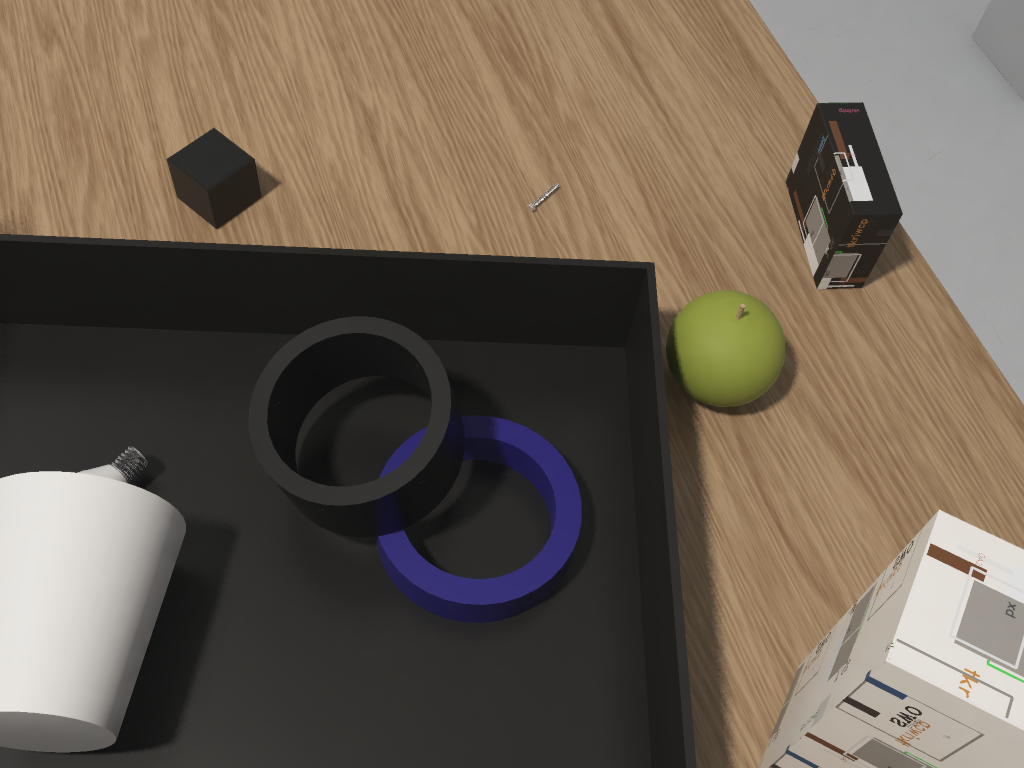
**Question:** I want to know how far the block at column 214, row 177 is from the camera. (in cm) Digits only.
**Answer:** 63.0

**Question:** Looking at this photo, what's the depth of the box at column 842, row 196 (cm)? Digits only.
**Answer:** 61.7

**Question:** Distance from camera to the cup at column 77, row 604: does it exceed 30 cm? Reply YES or NO.
**Answer:** YES

**Question:** I'm trying to tell which is farther from the camera, pixel column 799, row 669 or pixel column 883, row 741.
**Answer:** pixel column 799, row 669

**Question:** Hey, which is nearer the camera, pixel column 181, row 645 or pixel column 993, row 375?
**Answer:** pixel column 181, row 645

